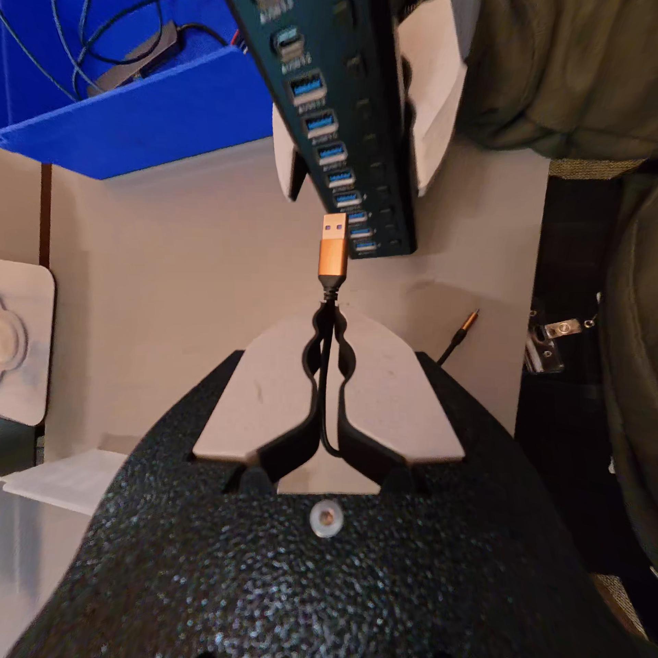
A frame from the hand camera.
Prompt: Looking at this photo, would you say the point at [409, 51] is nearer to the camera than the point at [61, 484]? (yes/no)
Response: Yes

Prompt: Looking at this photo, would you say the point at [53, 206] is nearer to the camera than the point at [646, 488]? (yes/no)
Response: No

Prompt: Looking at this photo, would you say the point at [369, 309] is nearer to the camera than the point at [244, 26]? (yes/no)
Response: No

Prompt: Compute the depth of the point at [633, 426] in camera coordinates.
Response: 20.1 cm

